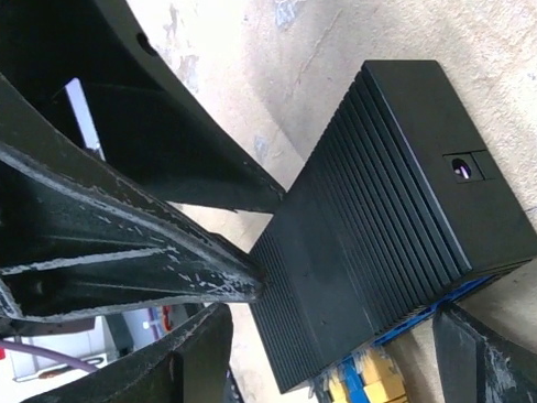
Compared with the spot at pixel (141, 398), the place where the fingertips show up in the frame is higher.
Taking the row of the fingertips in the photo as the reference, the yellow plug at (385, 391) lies below it.
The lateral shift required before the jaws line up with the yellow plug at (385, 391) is 0.019 m right.
